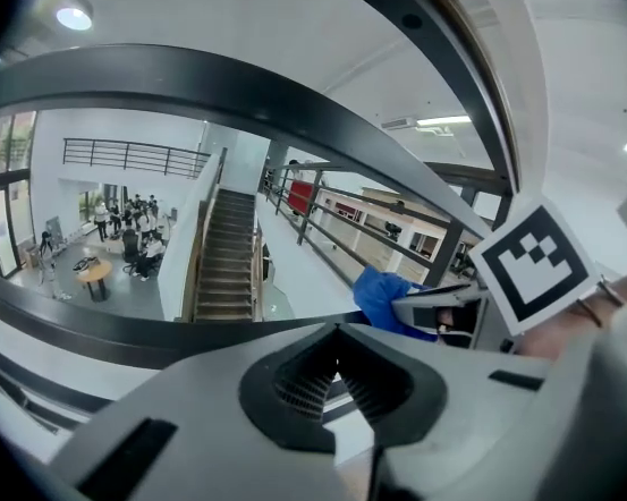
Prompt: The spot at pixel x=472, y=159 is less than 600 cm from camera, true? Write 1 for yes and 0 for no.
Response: 1

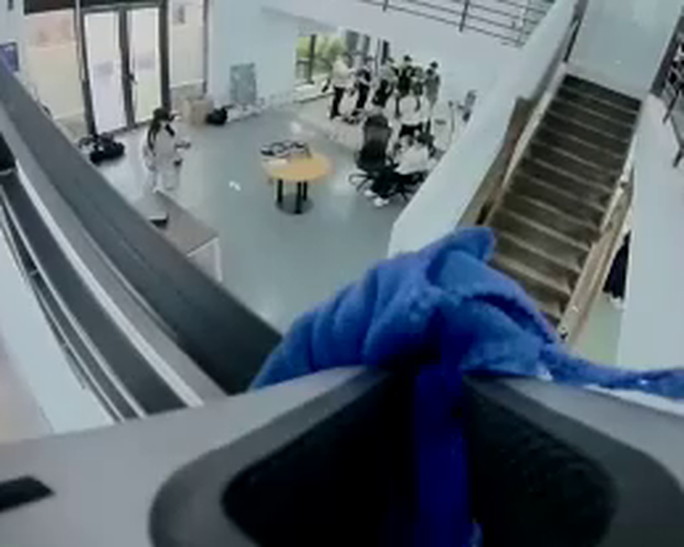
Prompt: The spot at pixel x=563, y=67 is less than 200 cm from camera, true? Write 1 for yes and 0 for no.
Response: 0

